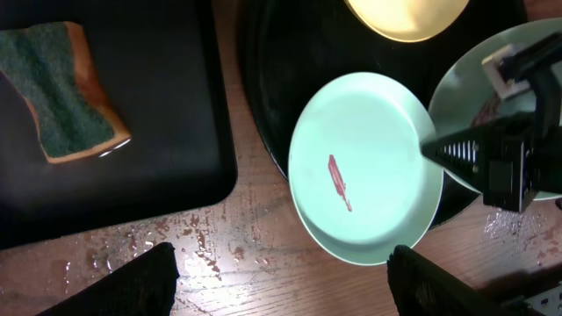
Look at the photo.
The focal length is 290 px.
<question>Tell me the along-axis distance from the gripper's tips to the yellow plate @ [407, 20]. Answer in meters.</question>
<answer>0.267</answer>
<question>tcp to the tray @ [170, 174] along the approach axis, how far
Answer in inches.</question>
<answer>5.8</answer>
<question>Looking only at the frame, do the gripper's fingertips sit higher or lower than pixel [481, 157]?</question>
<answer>lower</answer>
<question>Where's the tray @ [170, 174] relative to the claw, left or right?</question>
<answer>left</answer>
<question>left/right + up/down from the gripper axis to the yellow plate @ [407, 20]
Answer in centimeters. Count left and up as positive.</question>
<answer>[-13.2, 7.2]</answer>
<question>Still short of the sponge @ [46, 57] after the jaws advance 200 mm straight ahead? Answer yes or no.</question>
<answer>no</answer>
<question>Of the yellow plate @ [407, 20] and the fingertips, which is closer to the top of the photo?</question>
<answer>the yellow plate @ [407, 20]</answer>
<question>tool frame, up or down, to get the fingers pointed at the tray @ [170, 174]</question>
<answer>down</answer>
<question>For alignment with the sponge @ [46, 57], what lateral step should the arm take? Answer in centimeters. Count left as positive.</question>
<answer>16.0</answer>
